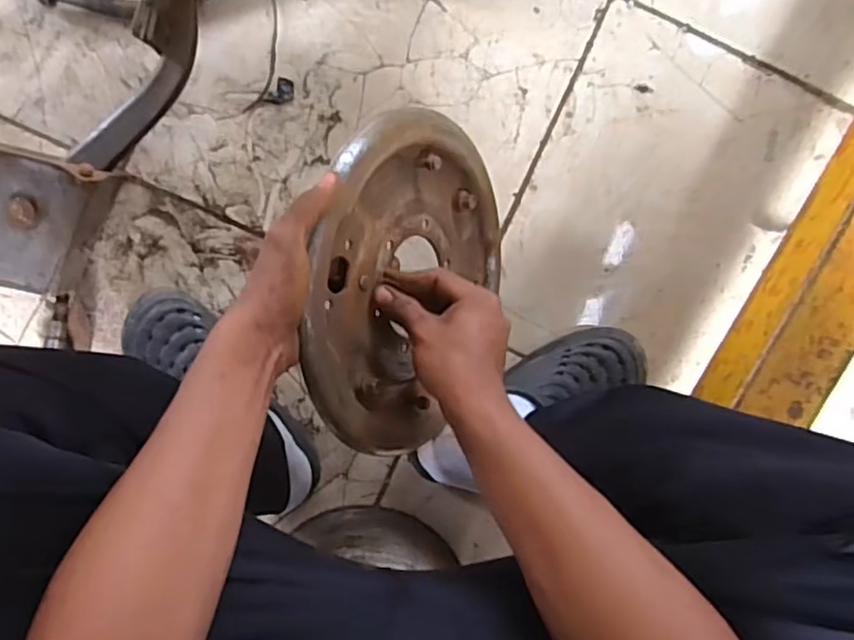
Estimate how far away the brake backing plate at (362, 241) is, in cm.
56.6
